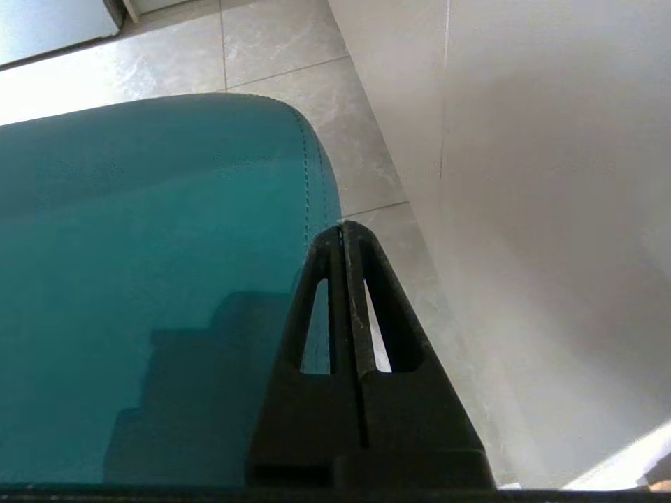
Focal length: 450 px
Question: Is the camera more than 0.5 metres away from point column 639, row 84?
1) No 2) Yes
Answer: 1) No

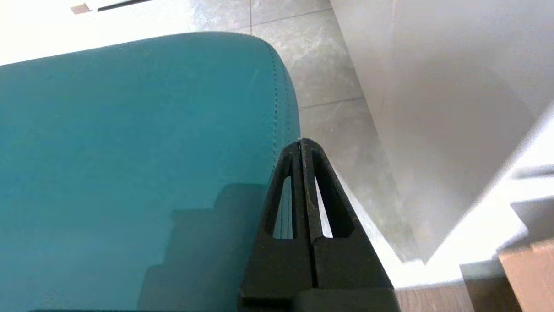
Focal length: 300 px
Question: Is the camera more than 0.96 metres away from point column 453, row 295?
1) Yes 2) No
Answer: 2) No

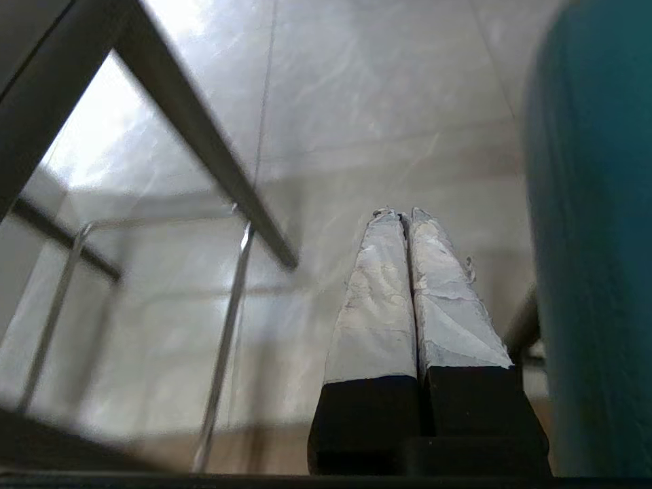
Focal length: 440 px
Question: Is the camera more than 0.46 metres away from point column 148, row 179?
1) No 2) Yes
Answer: 2) Yes

